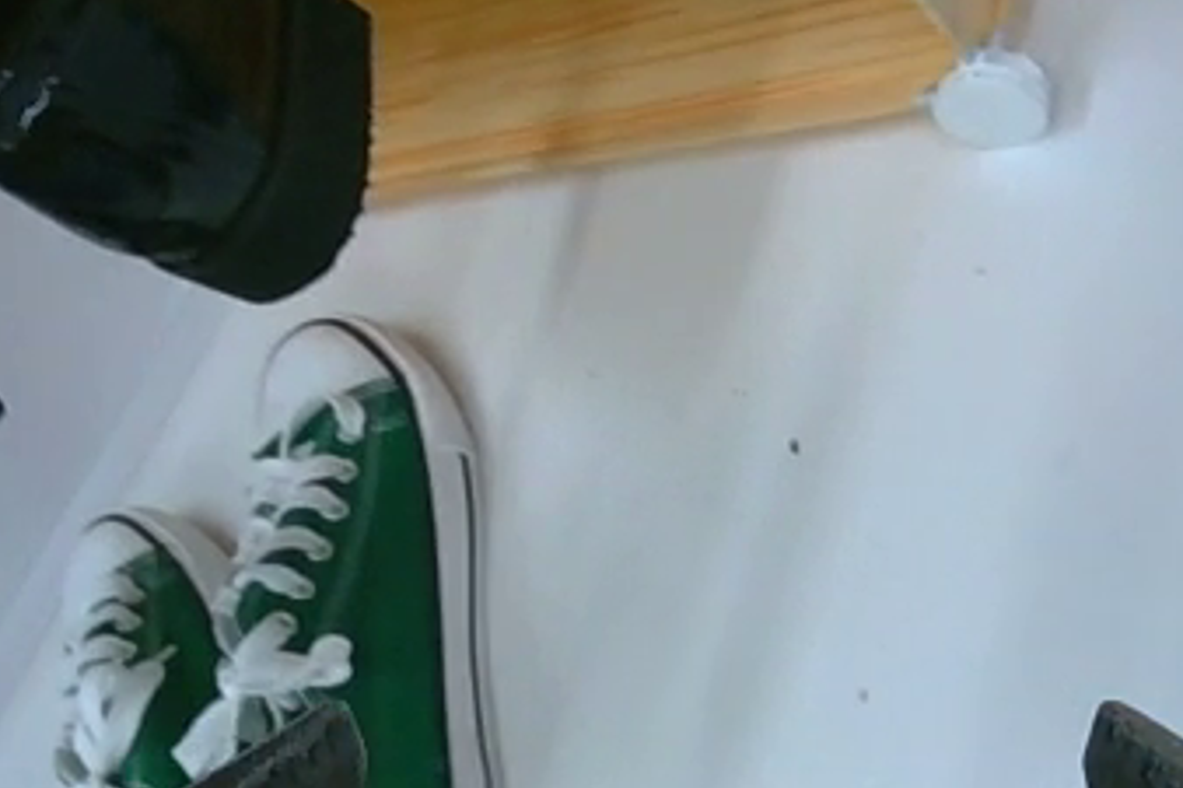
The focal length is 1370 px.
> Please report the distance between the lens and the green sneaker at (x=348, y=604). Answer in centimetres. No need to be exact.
47 cm
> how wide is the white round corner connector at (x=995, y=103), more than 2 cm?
yes
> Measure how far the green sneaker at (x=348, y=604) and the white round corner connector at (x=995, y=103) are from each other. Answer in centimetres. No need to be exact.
27 cm
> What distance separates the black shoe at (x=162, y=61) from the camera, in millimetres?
356 mm
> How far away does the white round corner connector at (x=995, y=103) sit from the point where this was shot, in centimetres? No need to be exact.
42 cm
